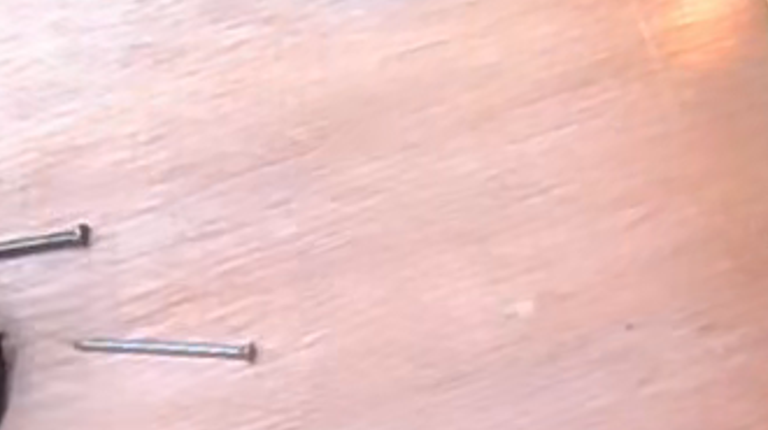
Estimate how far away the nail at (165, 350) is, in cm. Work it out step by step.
Edge pixels: (73, 346), (258, 353)
Real size ≈ 5.4 cm
Size in the image = √((258 − 73)² + (353 − 346)²) = 185 px
Focal length ≈ 1430 px
Distance from the camera = focal length × real size / size in the image = 1430 × 5.4 / 185 = 41.7 cm
